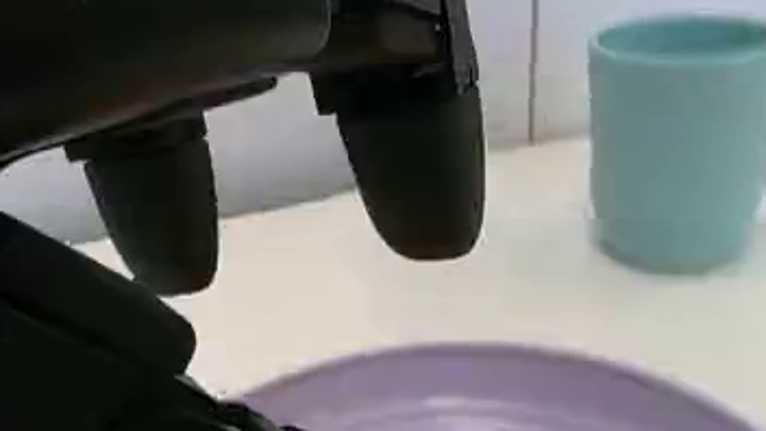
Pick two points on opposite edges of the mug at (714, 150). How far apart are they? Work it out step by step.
Actual size ≈ 10.9 cm
Edges: (714, 16), (714, 266)
Apparent size = 266 - 16 = 250 px
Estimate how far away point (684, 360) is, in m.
0.325
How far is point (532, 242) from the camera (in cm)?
41.5
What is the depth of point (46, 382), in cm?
8.7
